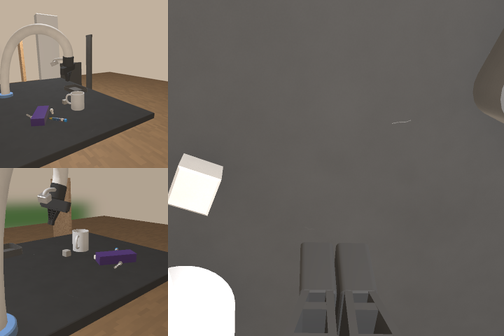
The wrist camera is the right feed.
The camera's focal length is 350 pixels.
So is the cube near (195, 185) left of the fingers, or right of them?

left

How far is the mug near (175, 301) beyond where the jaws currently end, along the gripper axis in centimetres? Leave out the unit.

5.9

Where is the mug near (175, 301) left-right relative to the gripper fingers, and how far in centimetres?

8.8 to the left

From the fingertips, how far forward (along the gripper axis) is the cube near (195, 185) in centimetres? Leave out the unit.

8.7

